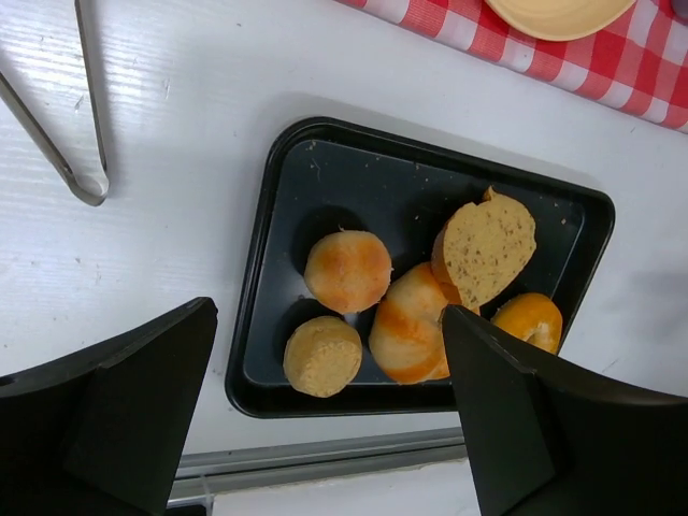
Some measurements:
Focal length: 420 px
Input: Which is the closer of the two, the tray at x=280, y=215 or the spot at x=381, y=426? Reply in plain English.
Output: Between the tray at x=280, y=215 and the spot at x=381, y=426, the lens is nearest to the tray at x=280, y=215.
